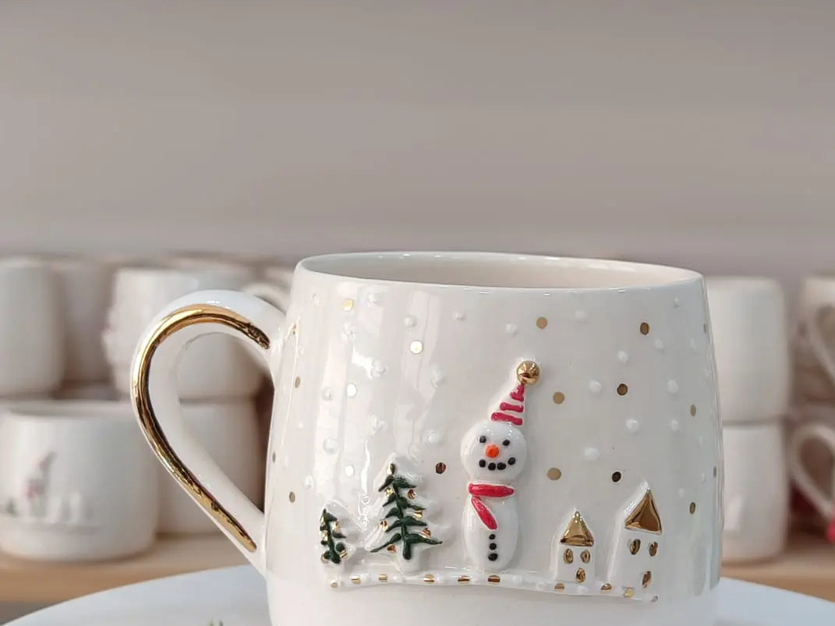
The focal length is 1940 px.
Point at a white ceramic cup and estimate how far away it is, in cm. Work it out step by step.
Pixel: (468, 468)
Edge pixels: (139, 412), (717, 512)
Span in pixels = √((717 − 139)² + (512 − 412)²) = 587 px
Physical span ≈ 11.4 cm
Depth = focal length × physical span / span in pixels = 1940 × 11.4 / 587 = 37.7 cm
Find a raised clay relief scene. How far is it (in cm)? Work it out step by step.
Pixel: (492, 524)
Edge pixels: (322, 516), (661, 528)
Span in pixels = √((661 − 322)² + (528 − 516)²) = 339 px
Physical span ≈ 6.5 cm
Depth = focal length × physical span / span in pixels = 1940 × 6.5 / 339 = 37.2 cm
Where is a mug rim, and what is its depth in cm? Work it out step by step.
Pixel: (490, 262)
Edge pixels: (299, 262), (700, 277)
Span in pixels = √((700 − 299)² + (277 − 262)²) = 401 px
Physical span ≈ 9.0 cm
Depth = focal length × physical span / span in pixels = 1940 × 9.0 / 401 = 43.5 cm
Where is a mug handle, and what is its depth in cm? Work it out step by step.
Pixel: (168, 404)
Edge pixels: (196, 294), (261, 571)
Span in pixels = √((261 − 196)² + (571 − 294)²) = 285 px
Physical span ≈ 6.2 cm
Depth = focal length × physical span / span in pixels = 1940 × 6.2 / 285 = 42.2 cm
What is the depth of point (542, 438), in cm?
37.2
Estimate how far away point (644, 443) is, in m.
0.378
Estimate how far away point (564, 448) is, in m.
0.373
